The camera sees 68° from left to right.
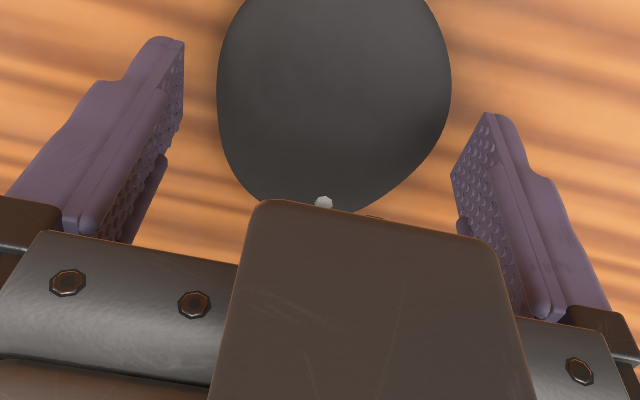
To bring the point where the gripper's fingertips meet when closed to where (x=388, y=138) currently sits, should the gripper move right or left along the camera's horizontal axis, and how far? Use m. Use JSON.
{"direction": "right", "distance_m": 0.022}

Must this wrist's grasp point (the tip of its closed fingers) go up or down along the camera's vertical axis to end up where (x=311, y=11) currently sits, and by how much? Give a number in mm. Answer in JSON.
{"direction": "up", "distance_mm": 29}

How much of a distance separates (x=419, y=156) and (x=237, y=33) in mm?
81

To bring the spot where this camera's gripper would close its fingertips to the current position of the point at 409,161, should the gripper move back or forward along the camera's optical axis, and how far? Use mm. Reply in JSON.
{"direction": "forward", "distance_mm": 28}

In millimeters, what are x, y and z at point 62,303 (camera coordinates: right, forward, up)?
(-35, 64, -14)

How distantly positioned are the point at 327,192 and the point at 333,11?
0.079 meters

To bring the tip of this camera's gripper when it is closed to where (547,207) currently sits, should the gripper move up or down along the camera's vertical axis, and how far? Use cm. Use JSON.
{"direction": "down", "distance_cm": 3.0}

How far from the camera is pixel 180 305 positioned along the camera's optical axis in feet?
0.222

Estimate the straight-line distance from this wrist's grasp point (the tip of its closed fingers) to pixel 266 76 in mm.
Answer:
26

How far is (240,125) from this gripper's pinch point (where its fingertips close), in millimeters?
44

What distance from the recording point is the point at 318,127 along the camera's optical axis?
6.69 inches

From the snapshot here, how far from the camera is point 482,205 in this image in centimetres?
13.8

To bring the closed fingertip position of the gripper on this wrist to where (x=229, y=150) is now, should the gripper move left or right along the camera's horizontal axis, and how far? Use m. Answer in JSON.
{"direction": "left", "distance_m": 0.042}

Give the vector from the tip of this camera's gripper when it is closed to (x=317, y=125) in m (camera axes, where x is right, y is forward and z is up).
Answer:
(-0.004, 0.014, -0.002)

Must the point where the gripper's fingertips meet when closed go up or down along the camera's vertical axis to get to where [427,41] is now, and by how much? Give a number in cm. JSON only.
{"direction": "up", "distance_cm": 2.1}

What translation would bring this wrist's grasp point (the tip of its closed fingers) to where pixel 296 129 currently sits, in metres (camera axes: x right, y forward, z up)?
(-0.012, 0.018, -0.003)

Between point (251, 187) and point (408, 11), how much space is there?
0.349 feet

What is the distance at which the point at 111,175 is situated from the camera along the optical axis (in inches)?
3.82

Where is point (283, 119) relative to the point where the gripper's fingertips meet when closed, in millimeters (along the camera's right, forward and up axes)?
(-16, 16, 1)

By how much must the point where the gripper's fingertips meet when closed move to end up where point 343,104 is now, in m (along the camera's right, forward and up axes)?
(0.005, 0.005, 0.004)
